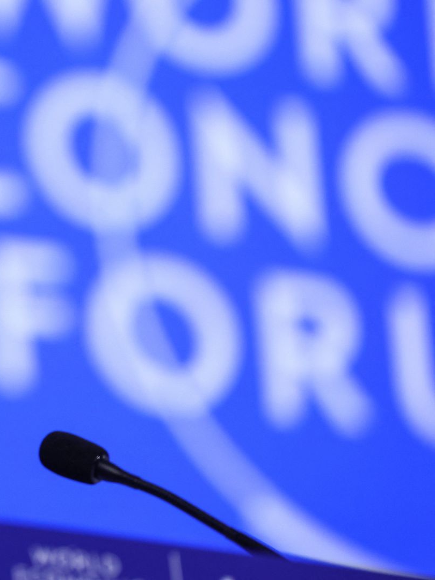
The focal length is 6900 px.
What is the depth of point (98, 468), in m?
3.42
